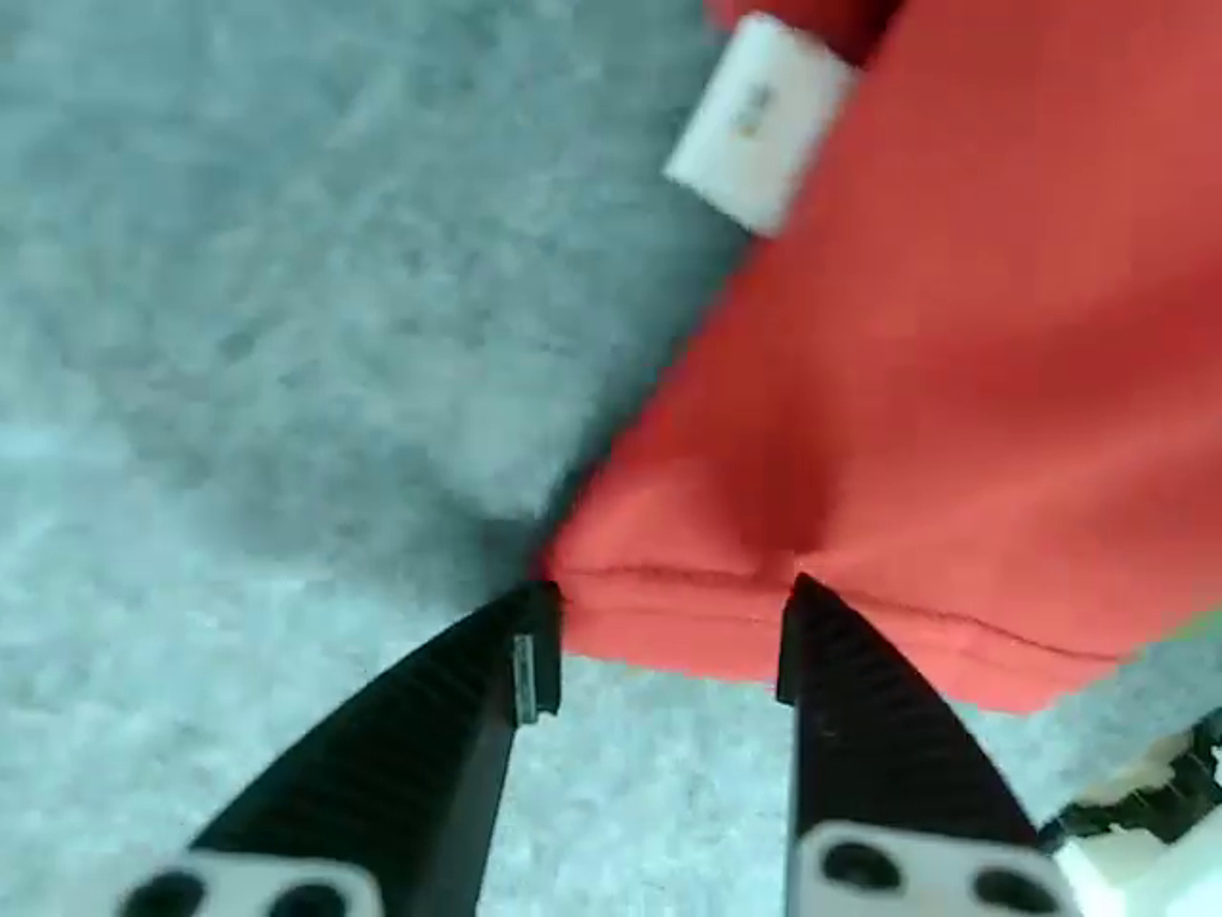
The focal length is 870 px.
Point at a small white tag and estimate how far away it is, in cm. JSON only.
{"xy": [757, 117], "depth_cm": 9.1}
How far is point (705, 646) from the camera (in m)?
0.131
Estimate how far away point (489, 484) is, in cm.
10.9
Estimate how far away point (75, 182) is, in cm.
7.9
